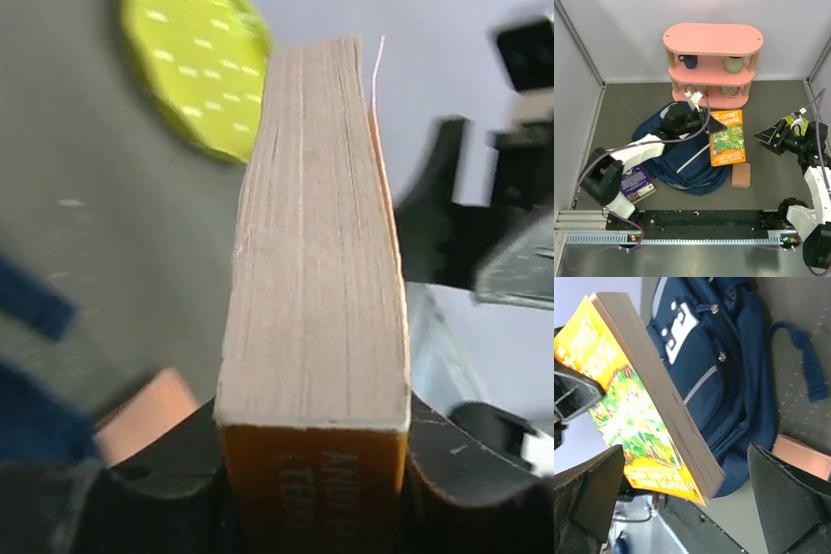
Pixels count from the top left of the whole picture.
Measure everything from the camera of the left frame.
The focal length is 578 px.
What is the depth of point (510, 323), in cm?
78.1
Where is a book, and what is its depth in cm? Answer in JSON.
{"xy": [319, 230], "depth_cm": 8.7}
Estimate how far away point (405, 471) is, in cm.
7.4
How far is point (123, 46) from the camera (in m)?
0.43
